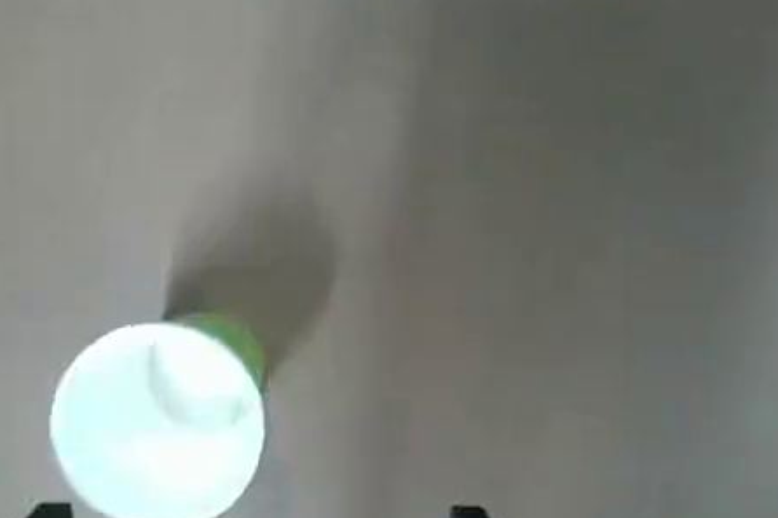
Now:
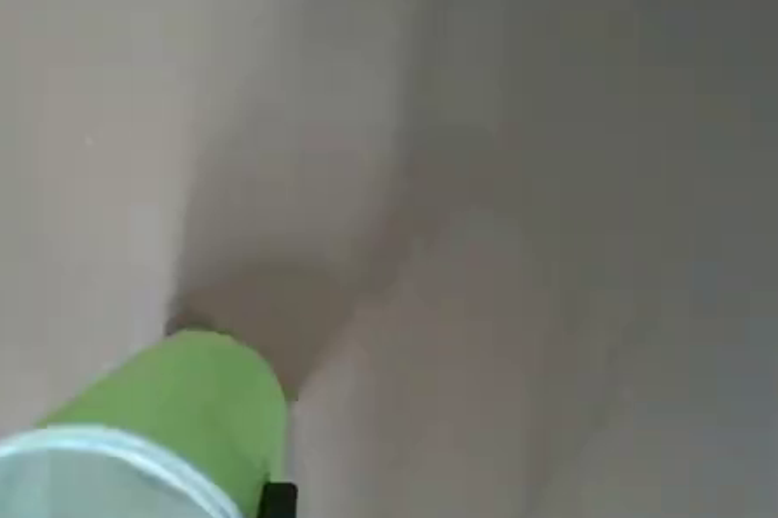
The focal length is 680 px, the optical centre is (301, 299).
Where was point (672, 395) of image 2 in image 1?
[561, 342]
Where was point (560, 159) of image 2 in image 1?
[474, 166]
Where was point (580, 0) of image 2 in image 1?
[485, 50]
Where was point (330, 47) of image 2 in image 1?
[304, 83]
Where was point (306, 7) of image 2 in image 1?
[286, 53]
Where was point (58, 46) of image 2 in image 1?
[98, 79]
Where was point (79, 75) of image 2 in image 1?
[114, 102]
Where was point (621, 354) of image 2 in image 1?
[523, 312]
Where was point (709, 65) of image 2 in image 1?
[579, 98]
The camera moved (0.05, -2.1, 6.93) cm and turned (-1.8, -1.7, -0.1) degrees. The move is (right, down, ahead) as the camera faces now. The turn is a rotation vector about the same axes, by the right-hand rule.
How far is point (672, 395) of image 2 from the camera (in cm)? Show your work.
In image 1: (561, 342)
Lens distortion: small
Without the rotation = (561, 342) rotated by (1.8, 1.7, 0.1) degrees = (584, 321)
Parallax in x = 584 − 672 = -88 px
Pixels from centre = 584 − 301 = 283 px
Depth = (focal length × move right − pixels from centre × move ahead) ÷ parallax = (680 × 0.05 − 283 × 6.93) ÷ (-88) = (34 − 1961.19) ÷ (-88) = -1927.19 ÷ (-88) = 21.9 cm
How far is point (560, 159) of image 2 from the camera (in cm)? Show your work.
In image 1: (474, 166)
Lens distortion: small
Without the rotation = (474, 166) rotated by (1.8, 1.7, 0.1) degrees = (497, 143)
Parallax in x = 497 − 560 = -63 px
Pixels from centre = 497 − 301 = 196 px
Depth = (focal length × move right − pixels from centre × move ahead) ÷ parallax = (680 × 0.05 − 196 × 6.93) ÷ (-63) = (34 − 1358.28) ÷ (-63) = -1324.28 ÷ (-63) = 21.0 cm
